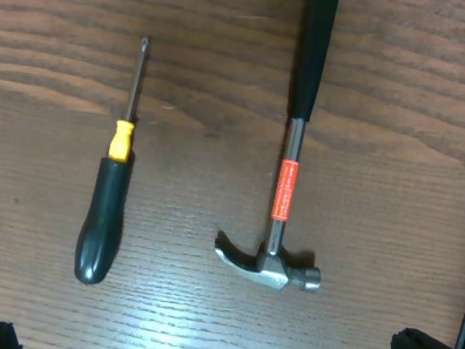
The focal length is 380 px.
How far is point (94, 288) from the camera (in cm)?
24.7
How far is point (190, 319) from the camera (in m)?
0.25
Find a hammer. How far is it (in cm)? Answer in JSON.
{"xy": [280, 223], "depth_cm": 22.7}
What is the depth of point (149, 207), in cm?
24.1
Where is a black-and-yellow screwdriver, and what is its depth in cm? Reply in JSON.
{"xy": [107, 201], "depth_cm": 22.6}
